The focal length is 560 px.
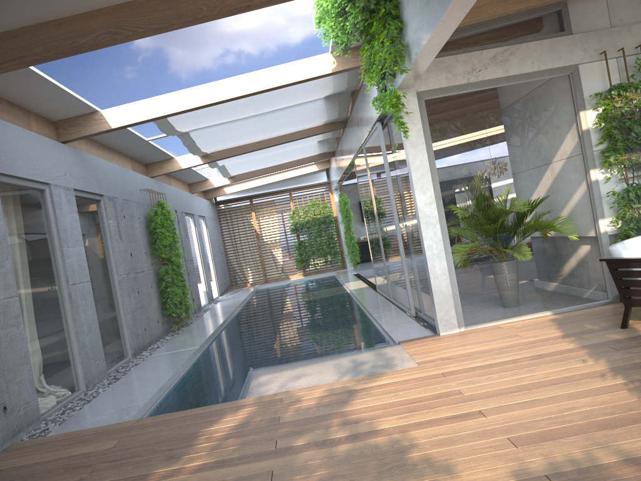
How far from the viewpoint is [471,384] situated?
419 centimetres

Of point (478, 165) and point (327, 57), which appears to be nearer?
point (478, 165)

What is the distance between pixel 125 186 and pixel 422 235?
5614 millimetres

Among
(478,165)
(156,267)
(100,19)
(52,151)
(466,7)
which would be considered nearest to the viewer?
(466,7)

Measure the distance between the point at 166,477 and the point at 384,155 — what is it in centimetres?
526

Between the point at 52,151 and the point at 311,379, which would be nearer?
the point at 311,379

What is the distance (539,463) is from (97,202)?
7.15 m

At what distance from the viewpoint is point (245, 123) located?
32.2 feet

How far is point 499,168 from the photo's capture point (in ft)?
20.0

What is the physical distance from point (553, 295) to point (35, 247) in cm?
570

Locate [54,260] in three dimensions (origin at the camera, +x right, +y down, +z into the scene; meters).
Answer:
(-3.08, 0.23, 6.42)

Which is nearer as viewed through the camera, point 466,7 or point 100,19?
point 466,7

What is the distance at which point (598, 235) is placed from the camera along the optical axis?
6.15 meters

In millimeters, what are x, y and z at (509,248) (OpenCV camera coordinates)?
(2087, 86, 6118)

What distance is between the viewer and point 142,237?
9.86 meters

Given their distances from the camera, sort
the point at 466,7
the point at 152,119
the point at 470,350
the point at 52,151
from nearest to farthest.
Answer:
the point at 466,7
the point at 470,350
the point at 52,151
the point at 152,119

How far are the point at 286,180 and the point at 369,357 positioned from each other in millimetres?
14306

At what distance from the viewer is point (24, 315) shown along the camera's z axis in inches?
218

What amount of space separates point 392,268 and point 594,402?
17.6ft

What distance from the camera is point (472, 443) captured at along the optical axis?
314 cm

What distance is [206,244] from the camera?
54.3 feet

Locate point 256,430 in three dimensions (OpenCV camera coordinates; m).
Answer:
(-0.46, 1.38, 4.02)

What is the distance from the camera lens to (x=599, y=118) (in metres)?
6.01
